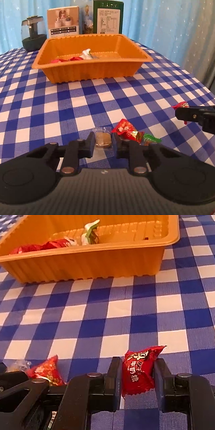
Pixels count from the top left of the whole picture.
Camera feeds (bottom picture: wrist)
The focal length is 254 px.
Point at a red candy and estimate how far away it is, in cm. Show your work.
Location: (138, 369)
Endpoints: (133, 395), (145, 349)
Apparent size = sqrt((145 - 133)**2 + (395 - 349)**2) = 48 px
Real size ~ 2.7 cm
Distance = focal length * real size / apparent size = 254 * 2.7 / 48 = 14.3 cm
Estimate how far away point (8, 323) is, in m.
0.293
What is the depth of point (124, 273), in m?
0.325
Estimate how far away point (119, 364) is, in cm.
12.2
